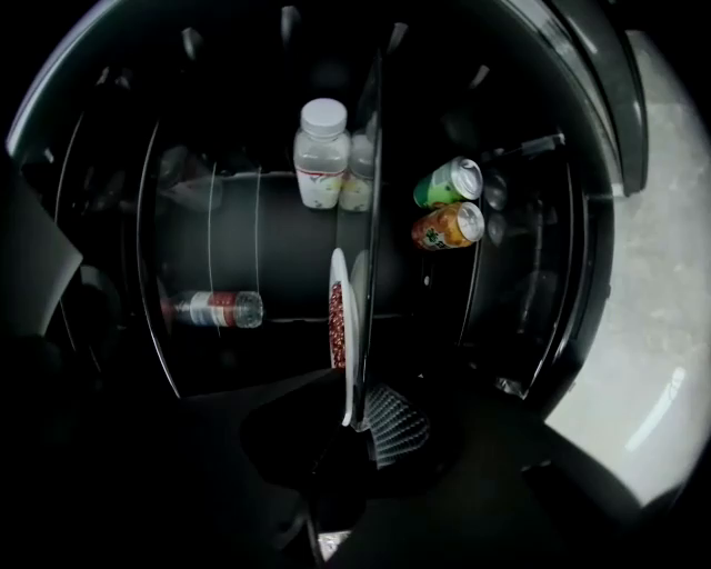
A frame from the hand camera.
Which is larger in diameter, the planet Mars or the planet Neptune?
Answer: Neptune
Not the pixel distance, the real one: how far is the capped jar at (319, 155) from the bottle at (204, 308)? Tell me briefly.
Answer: Straight line: 11.2 in.
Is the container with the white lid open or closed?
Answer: Closed
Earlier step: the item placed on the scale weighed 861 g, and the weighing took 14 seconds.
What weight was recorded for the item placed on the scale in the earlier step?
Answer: 861 g
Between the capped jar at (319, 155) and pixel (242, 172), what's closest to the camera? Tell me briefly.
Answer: The capped jar at (319, 155), by the look of it.
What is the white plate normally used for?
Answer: Holding or serving food
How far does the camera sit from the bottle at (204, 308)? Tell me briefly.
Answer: 8.7 in.
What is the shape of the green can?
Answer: The green can is cylindrical.
